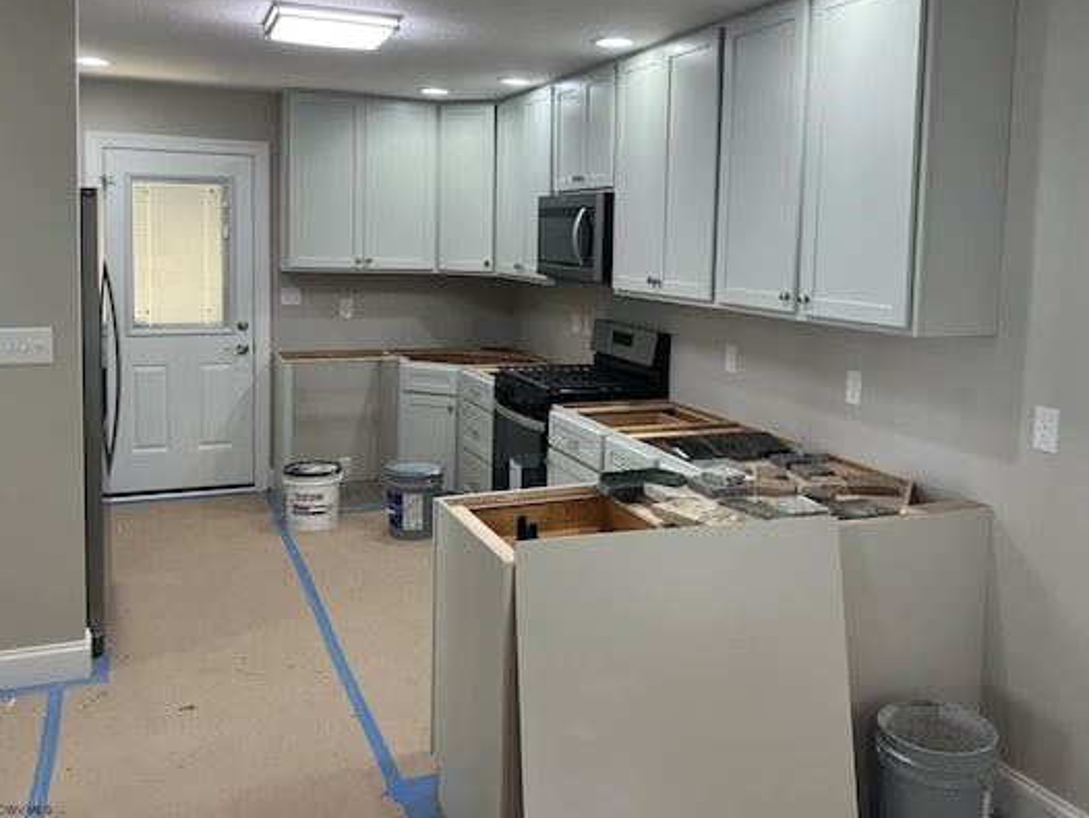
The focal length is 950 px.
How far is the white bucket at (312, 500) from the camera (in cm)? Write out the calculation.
Edge pixels: (312, 460), (312, 531)
Physical span ≈ 37.2 cm
Apparent span = 531 - 460 = 71 px
Distance from the camera = focal length * physical span / apparent span = 950 * 37.2 / 71 = 497.7 cm
